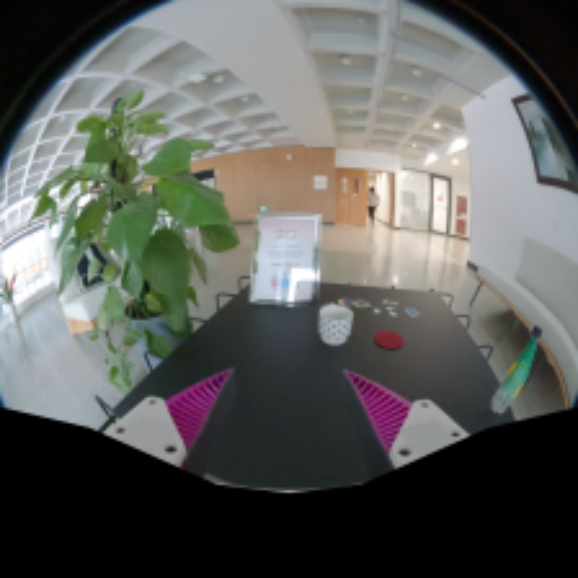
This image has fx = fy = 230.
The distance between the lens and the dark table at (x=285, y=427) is 34.2 cm.
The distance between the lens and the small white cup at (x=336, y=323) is 55.8 cm.
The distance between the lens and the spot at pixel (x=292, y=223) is 80.2 cm.
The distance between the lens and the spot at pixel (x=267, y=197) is 748.1 cm.
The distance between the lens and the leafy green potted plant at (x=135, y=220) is 43.2 cm.
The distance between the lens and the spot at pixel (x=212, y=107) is 316.8 cm.
